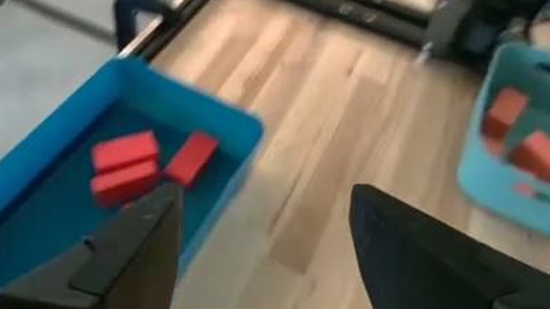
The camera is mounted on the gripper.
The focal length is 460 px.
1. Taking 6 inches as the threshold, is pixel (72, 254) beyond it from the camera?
no
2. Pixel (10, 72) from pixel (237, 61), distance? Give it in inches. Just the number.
56.1
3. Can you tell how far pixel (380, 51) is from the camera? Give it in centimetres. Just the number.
63.0
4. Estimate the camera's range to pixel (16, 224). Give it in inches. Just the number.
16.0
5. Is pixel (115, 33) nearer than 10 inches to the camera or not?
no
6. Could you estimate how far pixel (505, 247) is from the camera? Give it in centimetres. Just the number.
47.6
